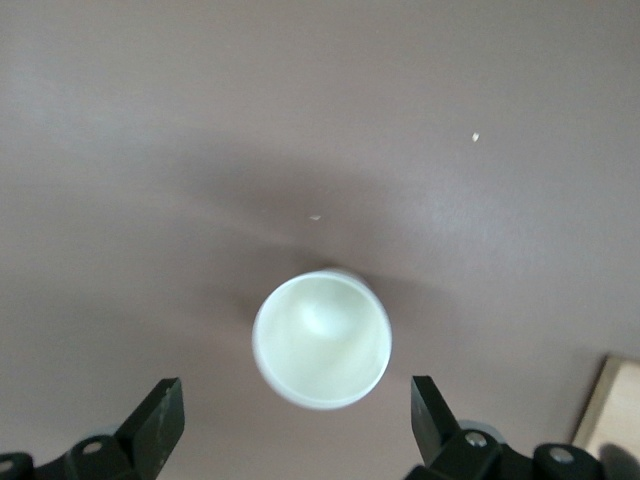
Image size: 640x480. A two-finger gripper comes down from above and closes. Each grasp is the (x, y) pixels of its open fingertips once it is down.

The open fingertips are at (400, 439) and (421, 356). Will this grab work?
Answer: No

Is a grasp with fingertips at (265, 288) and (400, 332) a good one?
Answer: Yes

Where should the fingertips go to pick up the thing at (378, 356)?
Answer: [[261, 302], [391, 356]]

